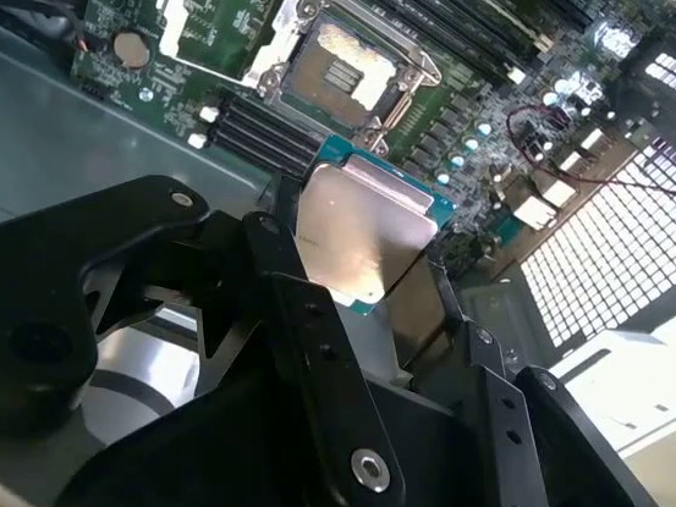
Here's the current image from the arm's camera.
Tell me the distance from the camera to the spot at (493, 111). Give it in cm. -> About 30.1 centimetres.
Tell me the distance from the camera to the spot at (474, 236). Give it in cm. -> About 35.8 centimetres.
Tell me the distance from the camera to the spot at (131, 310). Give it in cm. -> About 10.0 centimetres.
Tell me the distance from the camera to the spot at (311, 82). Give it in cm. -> About 28.9 centimetres.
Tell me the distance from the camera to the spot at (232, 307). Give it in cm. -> About 9.9 centimetres.
